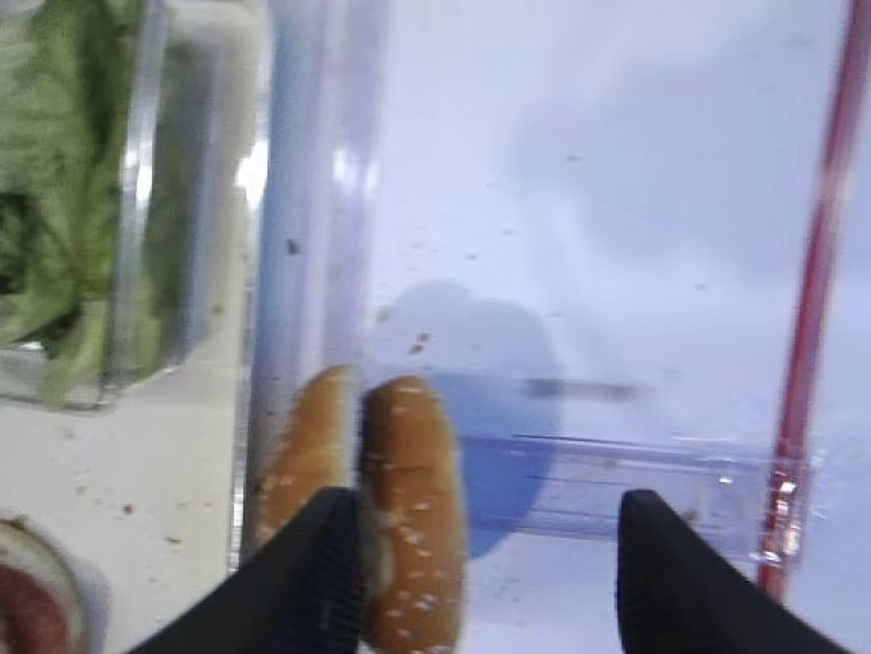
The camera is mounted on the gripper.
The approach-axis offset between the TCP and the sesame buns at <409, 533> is 2.7 inches.
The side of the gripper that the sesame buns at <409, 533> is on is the left.
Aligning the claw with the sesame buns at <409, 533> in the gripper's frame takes 0.8 inches to the left and 1.9 inches down.
